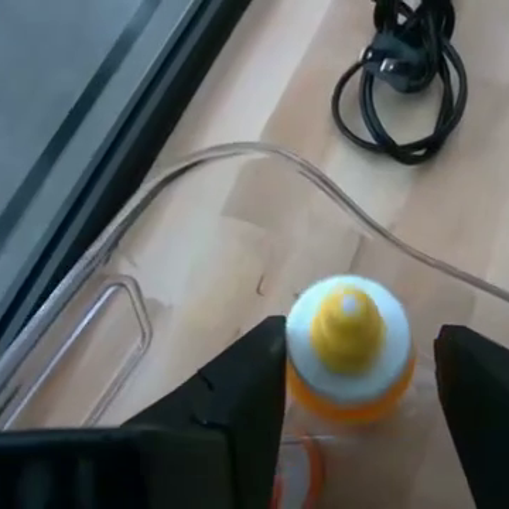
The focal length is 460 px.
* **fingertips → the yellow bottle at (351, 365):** 0.007 m
